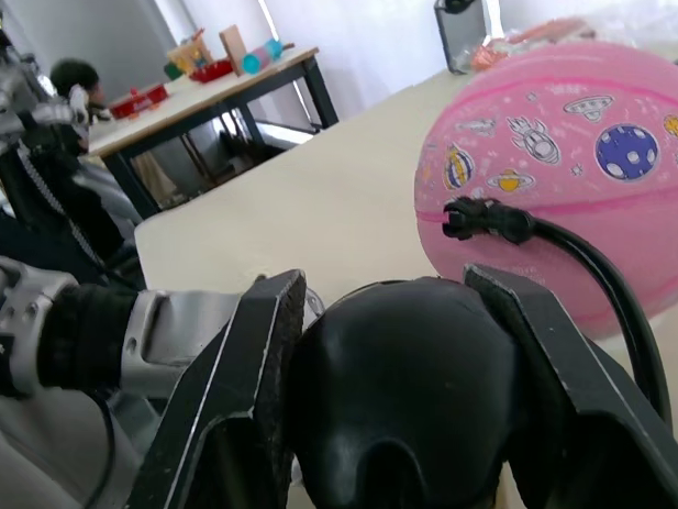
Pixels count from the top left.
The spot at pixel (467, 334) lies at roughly 6.8 centimeters from the camera.
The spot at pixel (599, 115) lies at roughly 19.2 centimeters from the camera.
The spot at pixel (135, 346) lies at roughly 24.2 centimeters from the camera.
